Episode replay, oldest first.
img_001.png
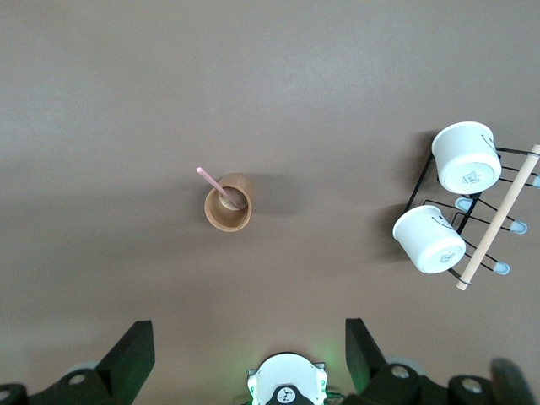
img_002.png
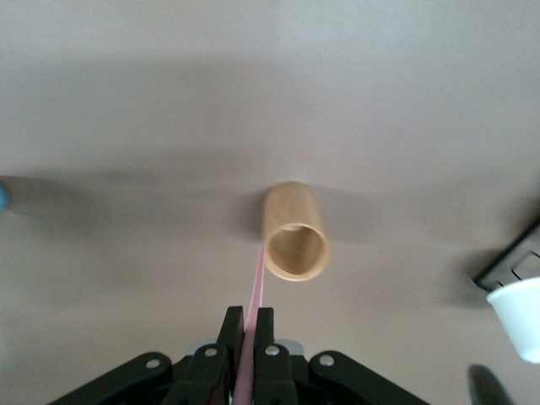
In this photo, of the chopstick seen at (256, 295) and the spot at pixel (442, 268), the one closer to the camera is the chopstick seen at (256, 295).
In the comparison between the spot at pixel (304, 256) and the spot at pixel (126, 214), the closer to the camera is the spot at pixel (304, 256).
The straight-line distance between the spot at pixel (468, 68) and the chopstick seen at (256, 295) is 406mm.
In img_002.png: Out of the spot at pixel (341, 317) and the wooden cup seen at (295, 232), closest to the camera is the wooden cup seen at (295, 232).
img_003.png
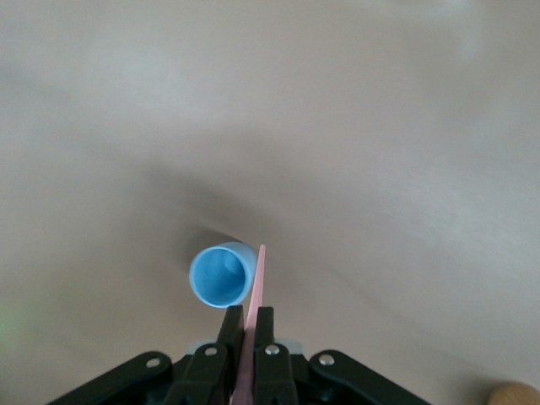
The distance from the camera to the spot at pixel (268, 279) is 509mm.
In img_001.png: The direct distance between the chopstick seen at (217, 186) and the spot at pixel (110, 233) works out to 316mm.
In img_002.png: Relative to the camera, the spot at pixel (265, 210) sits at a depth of 466mm.
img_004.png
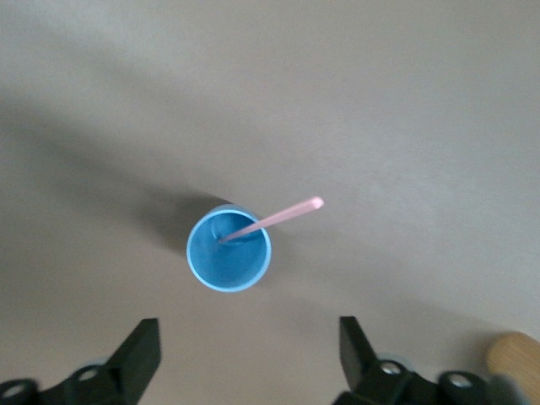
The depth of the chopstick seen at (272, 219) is 310mm.
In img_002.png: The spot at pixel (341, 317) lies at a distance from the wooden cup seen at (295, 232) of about 223mm.
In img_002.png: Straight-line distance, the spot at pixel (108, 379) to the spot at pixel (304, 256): 343mm.
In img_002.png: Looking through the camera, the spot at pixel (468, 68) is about 404mm away.
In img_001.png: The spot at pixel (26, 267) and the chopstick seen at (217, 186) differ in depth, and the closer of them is the chopstick seen at (217, 186).
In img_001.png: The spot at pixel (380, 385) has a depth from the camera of 98mm.
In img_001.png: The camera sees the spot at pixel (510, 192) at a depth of 488mm.
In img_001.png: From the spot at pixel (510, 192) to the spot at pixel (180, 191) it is 576mm.
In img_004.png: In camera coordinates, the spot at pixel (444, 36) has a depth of 388mm.
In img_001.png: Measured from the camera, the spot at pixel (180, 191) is 665mm away.
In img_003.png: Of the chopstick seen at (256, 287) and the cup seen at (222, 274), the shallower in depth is the chopstick.
